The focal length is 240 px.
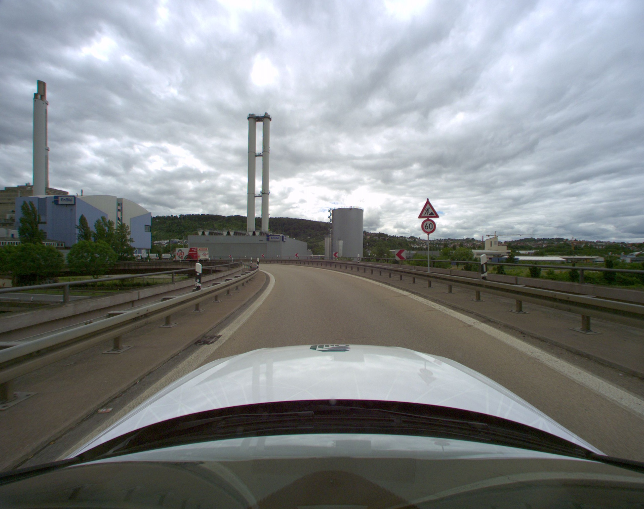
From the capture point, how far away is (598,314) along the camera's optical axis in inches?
144

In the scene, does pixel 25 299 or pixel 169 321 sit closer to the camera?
pixel 169 321

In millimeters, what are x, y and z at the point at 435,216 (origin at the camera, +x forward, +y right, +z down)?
(8794, 3985, -1302)

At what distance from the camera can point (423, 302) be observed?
707cm

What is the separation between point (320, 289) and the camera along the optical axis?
35.0 ft

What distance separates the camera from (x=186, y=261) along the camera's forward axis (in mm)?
50827

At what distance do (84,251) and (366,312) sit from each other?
60.6 meters

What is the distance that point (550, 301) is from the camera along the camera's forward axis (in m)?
4.40

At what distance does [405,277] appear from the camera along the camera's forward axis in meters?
13.1

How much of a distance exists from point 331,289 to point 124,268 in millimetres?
60444

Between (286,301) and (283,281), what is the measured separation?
6020mm

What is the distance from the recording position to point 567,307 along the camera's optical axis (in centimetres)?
409

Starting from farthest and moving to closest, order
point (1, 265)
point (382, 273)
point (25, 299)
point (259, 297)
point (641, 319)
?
point (1, 265), point (25, 299), point (382, 273), point (259, 297), point (641, 319)

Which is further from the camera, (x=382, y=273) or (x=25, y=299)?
(x=25, y=299)

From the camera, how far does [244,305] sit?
7654 millimetres

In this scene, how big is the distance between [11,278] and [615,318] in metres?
87.4

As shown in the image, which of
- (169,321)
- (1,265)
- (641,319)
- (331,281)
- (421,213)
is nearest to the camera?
(641,319)

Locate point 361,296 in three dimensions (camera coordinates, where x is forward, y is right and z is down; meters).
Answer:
(8.45, 1.24, 1.50)

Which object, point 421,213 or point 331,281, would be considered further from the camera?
point 331,281

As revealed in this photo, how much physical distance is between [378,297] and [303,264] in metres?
24.3

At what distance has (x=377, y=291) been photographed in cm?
938

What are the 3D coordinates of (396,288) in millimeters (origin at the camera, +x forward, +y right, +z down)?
(9802, 2853, 1437)

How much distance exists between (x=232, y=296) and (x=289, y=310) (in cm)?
321
